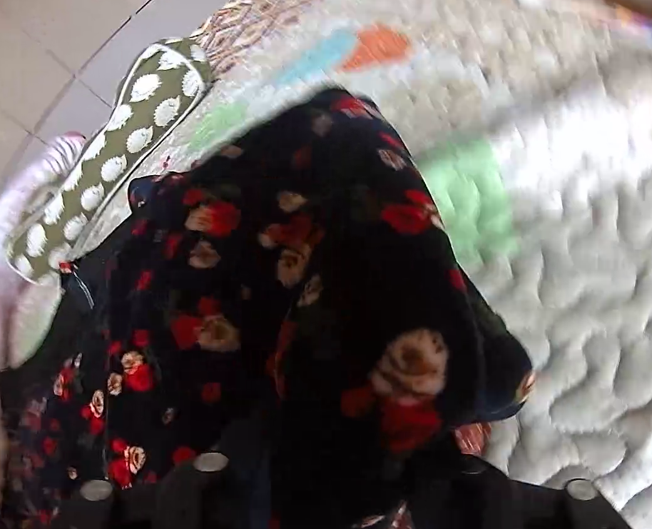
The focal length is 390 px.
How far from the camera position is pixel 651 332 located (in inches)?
3.86

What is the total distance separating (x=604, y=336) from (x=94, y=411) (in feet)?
0.790

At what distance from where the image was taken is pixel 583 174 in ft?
0.459

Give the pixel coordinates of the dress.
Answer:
[316, 297]

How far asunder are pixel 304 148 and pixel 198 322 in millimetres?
84

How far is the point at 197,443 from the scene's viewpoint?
12.4 cm

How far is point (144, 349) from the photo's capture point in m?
0.151

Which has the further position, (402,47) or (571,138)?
(402,47)

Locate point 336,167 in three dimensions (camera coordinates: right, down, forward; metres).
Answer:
(0.004, -0.036, 0.142)

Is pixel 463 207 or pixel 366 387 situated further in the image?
pixel 463 207

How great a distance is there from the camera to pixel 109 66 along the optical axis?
1593 millimetres

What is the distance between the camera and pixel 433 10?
0.952ft

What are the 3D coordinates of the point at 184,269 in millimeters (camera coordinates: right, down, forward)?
(-58, 1, 151)

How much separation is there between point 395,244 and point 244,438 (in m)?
0.064

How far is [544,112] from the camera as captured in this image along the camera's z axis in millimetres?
145

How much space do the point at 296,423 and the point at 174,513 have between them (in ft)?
0.137

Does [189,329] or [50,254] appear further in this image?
[50,254]

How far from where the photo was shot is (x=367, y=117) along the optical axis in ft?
0.529
